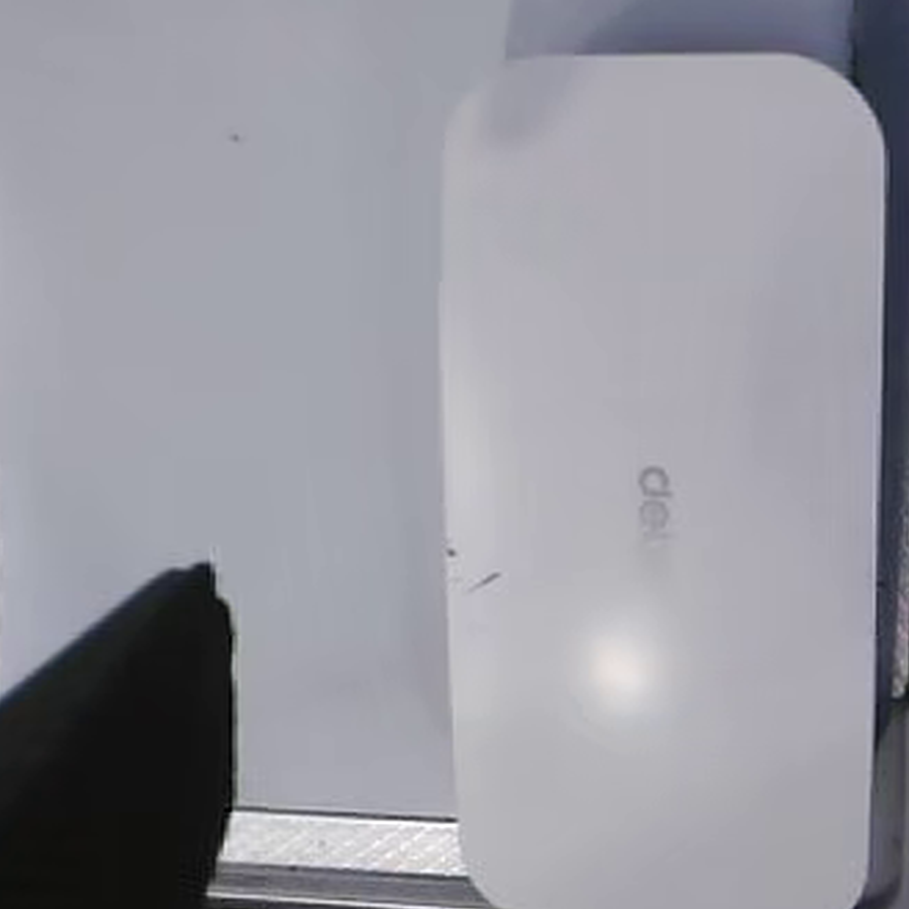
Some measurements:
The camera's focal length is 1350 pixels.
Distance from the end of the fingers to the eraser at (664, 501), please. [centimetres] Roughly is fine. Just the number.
6

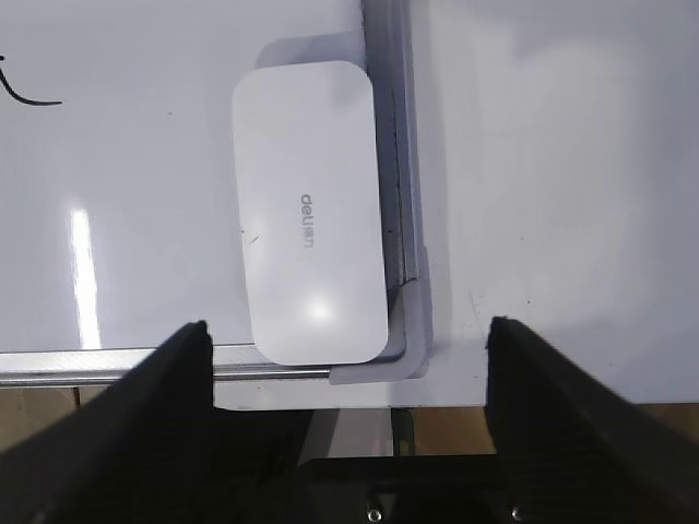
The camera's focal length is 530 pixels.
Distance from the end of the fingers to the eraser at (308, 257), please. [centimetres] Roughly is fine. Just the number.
11

